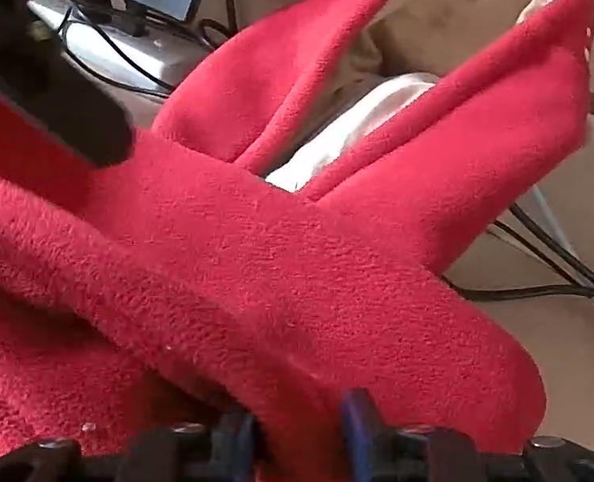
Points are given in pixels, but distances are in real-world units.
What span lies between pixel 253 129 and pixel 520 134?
0.139 metres

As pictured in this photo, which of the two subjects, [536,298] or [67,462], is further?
[536,298]

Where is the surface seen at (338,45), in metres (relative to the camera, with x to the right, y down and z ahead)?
(0.022, -0.105, 0.303)

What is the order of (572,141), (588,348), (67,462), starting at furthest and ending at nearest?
(588,348) > (572,141) > (67,462)

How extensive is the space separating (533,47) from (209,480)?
0.260 m

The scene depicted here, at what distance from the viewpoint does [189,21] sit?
0.338 meters

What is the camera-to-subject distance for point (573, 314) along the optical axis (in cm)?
36.7

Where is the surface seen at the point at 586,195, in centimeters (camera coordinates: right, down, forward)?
(20.3, -3.4, 38.1)

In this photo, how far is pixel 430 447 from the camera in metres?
0.090

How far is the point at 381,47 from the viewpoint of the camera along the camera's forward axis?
33.6cm

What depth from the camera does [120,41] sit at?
0.448m

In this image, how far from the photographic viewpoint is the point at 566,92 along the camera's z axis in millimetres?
266

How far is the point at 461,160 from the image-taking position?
10.11 inches

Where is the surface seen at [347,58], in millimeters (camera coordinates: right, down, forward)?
(28, -101, 315)

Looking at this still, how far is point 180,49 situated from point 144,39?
0.032 metres

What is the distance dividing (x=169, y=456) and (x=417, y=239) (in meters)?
0.183

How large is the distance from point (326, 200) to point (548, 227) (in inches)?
8.09

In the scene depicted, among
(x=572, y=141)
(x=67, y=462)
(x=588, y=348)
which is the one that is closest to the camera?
(x=67, y=462)

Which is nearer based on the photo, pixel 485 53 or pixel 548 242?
pixel 485 53

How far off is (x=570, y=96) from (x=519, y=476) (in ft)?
0.770

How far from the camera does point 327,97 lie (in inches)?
12.38

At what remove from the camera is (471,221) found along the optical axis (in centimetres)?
25.6
